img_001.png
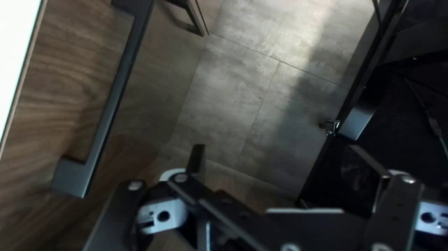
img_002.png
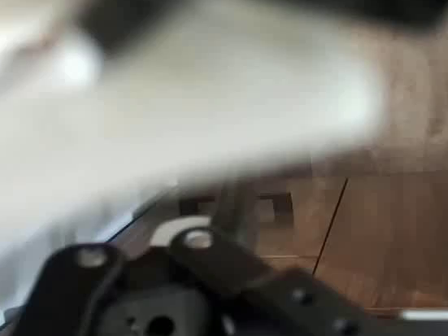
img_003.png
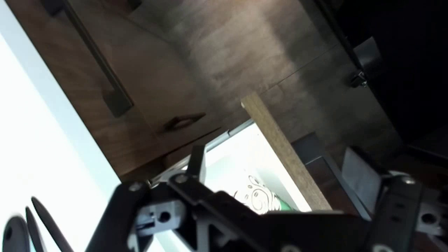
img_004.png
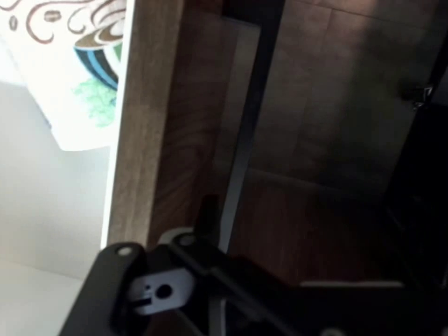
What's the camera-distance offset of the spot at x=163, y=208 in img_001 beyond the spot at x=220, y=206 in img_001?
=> 0.9 inches
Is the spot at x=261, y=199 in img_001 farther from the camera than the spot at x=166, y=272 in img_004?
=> yes
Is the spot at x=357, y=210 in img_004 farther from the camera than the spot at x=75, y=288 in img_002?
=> yes
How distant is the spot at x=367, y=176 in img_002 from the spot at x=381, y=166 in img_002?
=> 2.5 inches
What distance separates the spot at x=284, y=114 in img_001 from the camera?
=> 39.3 inches
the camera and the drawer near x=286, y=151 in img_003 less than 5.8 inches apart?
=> no
